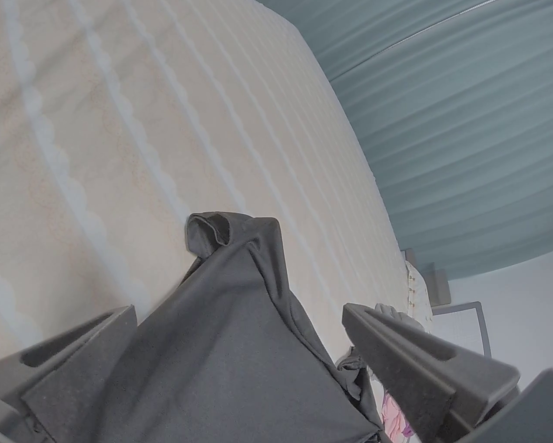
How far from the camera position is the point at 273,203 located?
0.312 metres

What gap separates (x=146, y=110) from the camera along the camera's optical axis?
0.177 m

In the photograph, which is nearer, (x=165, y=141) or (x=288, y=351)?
(x=165, y=141)

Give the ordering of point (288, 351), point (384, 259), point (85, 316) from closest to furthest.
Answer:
point (85, 316) < point (288, 351) < point (384, 259)

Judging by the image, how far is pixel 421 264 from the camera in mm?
1686

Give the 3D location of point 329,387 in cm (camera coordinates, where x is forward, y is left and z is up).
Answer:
(32.2, -9.2, -26.8)

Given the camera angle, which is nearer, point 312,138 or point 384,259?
point 312,138

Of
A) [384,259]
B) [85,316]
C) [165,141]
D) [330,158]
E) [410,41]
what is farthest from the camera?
[410,41]

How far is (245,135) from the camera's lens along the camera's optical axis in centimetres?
29.9

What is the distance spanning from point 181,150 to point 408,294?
134.6cm

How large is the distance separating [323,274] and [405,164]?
4.240 ft

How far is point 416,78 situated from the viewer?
1064 millimetres

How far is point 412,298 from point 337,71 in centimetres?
137.2

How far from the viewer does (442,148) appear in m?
1.194

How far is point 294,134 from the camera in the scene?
43.1 cm

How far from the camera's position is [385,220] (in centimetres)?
106.7

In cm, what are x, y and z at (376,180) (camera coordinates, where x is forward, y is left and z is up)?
(147.4, -68.6, 26.4)

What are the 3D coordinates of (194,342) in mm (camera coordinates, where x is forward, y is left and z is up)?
(163, 62, -99)

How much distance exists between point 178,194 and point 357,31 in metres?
1.501

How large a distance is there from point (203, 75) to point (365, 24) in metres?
1.365

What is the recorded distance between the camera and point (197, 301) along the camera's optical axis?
166 millimetres

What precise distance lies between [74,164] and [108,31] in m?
0.166
